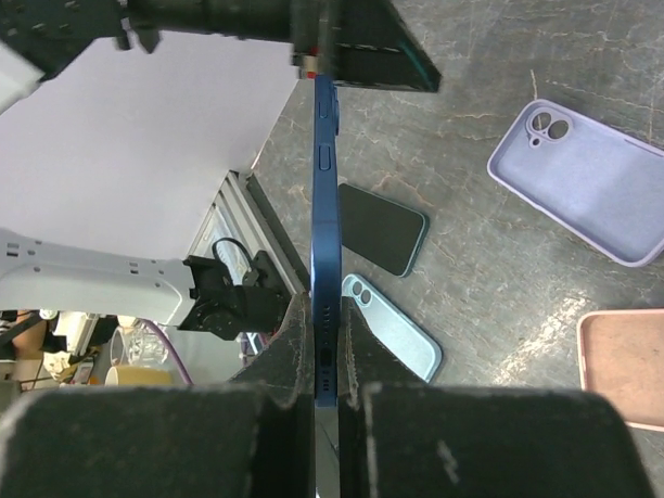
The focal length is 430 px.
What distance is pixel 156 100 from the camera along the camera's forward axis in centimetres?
65.3

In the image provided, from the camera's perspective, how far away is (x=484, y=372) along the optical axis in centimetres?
36.4

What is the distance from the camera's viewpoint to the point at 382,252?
0.463m

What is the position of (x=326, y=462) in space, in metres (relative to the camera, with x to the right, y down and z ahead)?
(-0.001, 0.045, 0.090)

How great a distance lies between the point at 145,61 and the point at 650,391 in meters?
0.690

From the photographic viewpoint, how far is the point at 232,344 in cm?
68.1

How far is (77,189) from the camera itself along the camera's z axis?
69.0 centimetres

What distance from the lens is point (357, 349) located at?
95 mm

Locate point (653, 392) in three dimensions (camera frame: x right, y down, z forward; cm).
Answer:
(21.0, 9.3, 27.3)

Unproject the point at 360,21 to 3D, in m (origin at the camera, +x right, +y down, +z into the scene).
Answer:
(0.018, -0.141, 0.259)

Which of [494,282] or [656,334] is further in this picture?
[494,282]

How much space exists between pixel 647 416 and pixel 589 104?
23.1cm

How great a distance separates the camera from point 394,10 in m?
0.260

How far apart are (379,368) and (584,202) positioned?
0.308 metres

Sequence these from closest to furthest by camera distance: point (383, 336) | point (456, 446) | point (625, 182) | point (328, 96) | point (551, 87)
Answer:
1. point (456, 446)
2. point (328, 96)
3. point (625, 182)
4. point (551, 87)
5. point (383, 336)

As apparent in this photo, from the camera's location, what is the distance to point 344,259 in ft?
1.701

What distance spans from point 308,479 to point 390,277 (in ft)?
1.325

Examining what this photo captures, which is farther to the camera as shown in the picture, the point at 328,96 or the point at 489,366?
the point at 489,366

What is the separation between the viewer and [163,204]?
0.776m

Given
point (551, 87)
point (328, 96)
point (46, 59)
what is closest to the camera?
point (328, 96)

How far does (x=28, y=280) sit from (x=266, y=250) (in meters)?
0.329

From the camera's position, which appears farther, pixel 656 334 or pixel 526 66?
pixel 526 66

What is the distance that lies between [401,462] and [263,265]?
2.026ft
